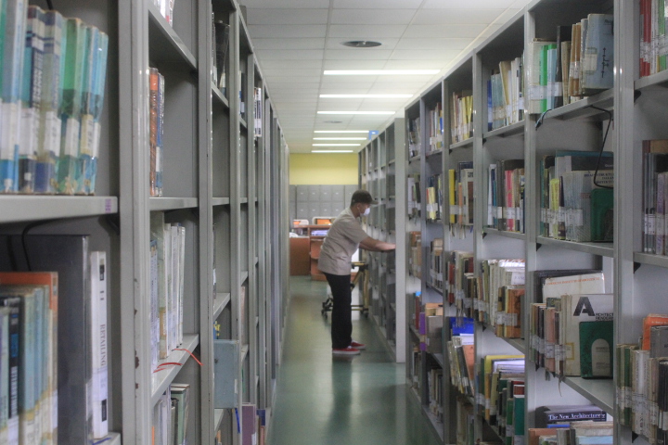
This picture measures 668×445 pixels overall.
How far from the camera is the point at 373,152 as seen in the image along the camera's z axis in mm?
8055

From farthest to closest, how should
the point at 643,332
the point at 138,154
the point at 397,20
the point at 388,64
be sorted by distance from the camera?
1. the point at 388,64
2. the point at 397,20
3. the point at 643,332
4. the point at 138,154

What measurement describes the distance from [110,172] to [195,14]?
951mm

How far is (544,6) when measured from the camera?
2342 millimetres

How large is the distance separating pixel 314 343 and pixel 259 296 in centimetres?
331

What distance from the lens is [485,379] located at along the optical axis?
10.2 feet

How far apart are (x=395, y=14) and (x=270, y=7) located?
1095mm

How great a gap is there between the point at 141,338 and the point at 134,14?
0.55 meters

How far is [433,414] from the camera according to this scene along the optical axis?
4414 millimetres

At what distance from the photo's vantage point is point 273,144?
557cm

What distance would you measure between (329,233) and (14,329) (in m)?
5.72

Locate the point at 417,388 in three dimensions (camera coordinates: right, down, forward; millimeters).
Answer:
(664, 1332, 4977)

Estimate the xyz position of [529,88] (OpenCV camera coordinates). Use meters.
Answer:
(0.75, -0.51, 2.38)

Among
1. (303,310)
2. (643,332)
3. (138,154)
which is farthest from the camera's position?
(303,310)

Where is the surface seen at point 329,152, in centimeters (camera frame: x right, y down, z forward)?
(-13, -222, 1969)

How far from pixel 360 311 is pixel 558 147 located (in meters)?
6.67

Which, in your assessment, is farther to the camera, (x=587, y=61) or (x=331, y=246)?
(x=331, y=246)

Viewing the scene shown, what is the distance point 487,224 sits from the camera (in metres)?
3.11

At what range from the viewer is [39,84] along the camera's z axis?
0.77m

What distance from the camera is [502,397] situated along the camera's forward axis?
2859 millimetres

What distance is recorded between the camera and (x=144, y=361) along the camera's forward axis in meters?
1.08

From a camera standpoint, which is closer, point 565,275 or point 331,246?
point 565,275

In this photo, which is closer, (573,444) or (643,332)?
(643,332)
